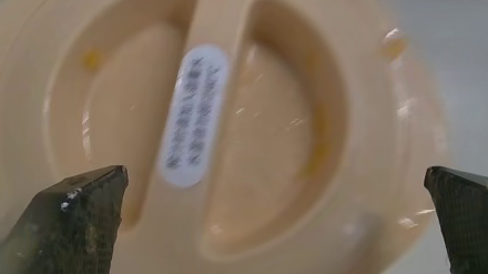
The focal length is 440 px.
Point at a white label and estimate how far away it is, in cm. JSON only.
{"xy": [193, 114], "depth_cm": 11.3}
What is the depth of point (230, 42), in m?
0.119
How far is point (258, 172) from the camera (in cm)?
12.3
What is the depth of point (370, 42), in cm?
12.2
